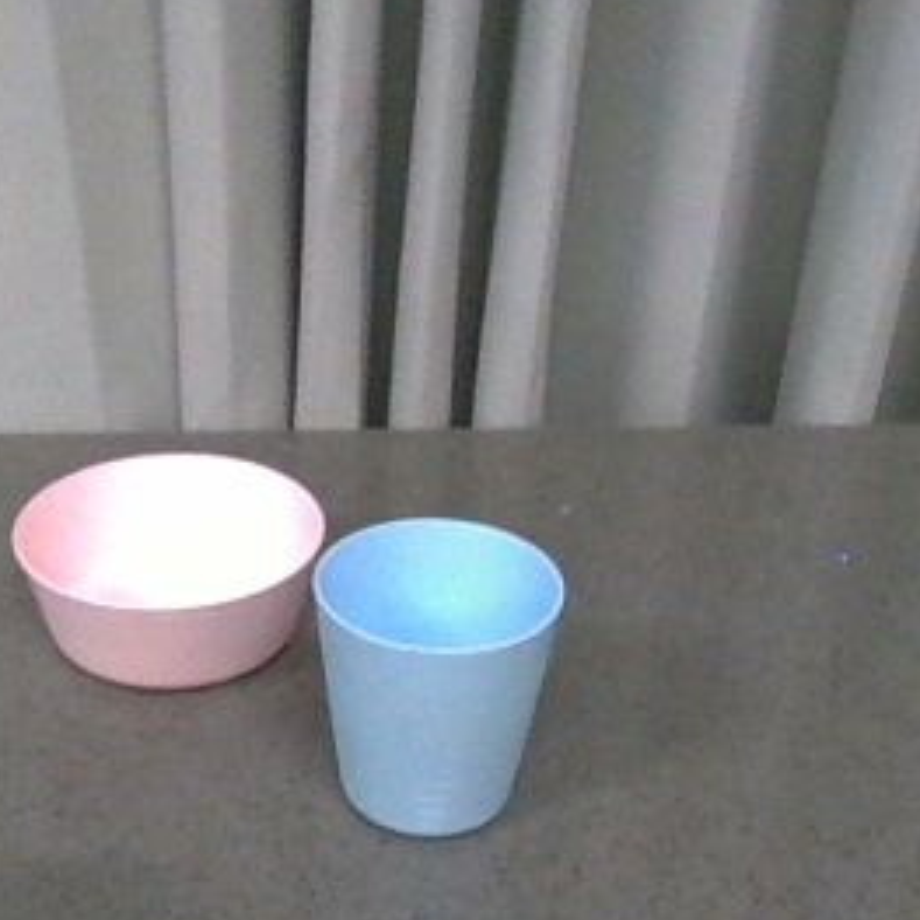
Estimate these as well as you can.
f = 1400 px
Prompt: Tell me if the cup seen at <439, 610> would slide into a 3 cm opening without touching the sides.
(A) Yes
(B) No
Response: B

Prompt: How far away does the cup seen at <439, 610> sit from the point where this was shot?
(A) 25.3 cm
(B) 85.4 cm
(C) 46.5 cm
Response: C

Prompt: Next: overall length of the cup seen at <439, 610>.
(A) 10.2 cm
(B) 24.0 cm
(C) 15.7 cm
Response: A

